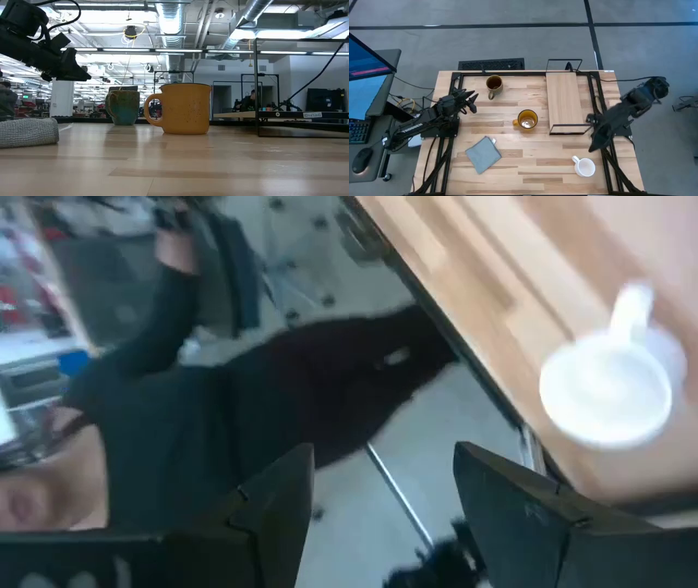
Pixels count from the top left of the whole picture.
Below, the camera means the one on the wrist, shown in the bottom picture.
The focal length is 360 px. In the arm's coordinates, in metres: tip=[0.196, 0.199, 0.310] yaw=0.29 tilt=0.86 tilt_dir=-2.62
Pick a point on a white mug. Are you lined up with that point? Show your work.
White mug: pixel (606, 386)
Where the gripper would land, going straight down: (651, 286)
Offset right in the picture: about 0.001 m
Offset up in the picture: about -0.089 m
Picture right, in the arm's axes = (cos(yaw), sin(yaw)) = (cos(0.29), sin(0.29)) = (0.958, 0.286)
Picture up, in the arm's axes = (-sin(yaw), cos(yaw)) = (-0.286, 0.958)
Move = offset right * picture right + offset up * picture up = 0.001 * (0.958, 0.286) + (-0.089) * (-0.286, 0.958) = (0.026, -0.085) m
Target = tip + move = (0.196, 0.199) + (0.026, -0.085) = (0.222, 0.114) m
Length of the move = sqrt(0.026^2 + (-0.085)^2) = 0.089 m
Lined up (within 0.02 m)? 0.089 >= 0.02, so no
